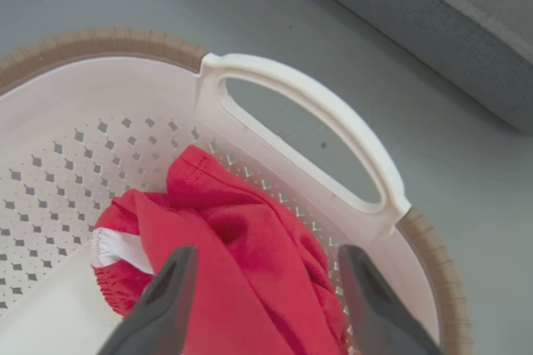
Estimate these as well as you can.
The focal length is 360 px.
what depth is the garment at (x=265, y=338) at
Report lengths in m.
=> 0.131 meters.
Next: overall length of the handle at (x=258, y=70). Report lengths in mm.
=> 109 millimeters.
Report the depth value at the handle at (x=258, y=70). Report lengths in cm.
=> 15.5 centimeters.
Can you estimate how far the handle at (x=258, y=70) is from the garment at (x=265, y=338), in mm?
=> 111 millimeters.
